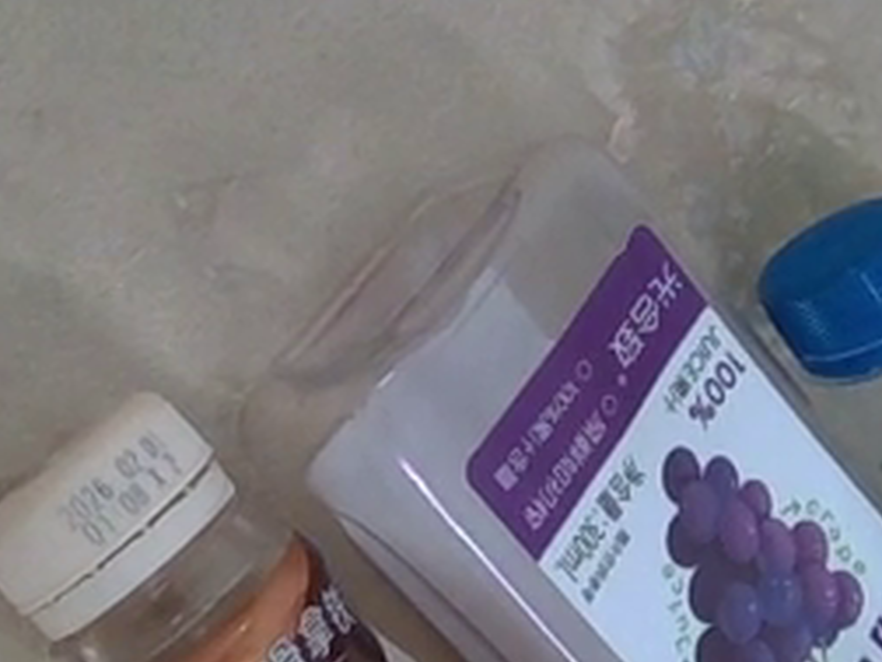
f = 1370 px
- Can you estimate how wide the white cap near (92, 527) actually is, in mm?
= 18
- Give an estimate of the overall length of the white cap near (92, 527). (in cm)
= 3.1
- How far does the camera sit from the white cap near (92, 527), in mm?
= 166
